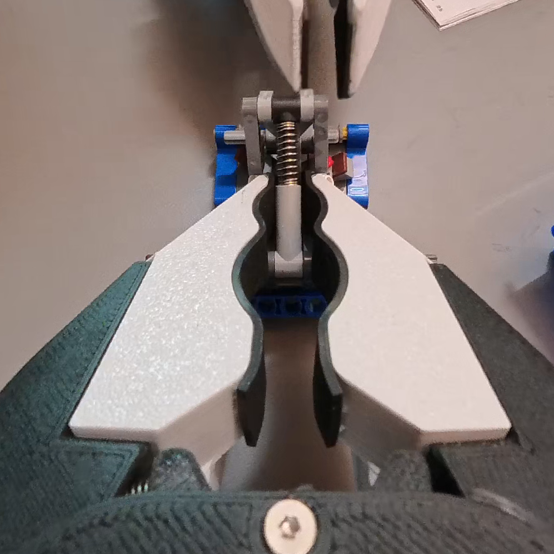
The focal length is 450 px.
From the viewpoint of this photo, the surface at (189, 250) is 10 cm away.
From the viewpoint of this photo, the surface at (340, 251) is 10 cm away.
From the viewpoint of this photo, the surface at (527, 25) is 23 cm away.
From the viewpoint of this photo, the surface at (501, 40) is 22 cm away.
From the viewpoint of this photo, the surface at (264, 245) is 10 cm away.
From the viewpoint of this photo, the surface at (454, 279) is 9 cm away.
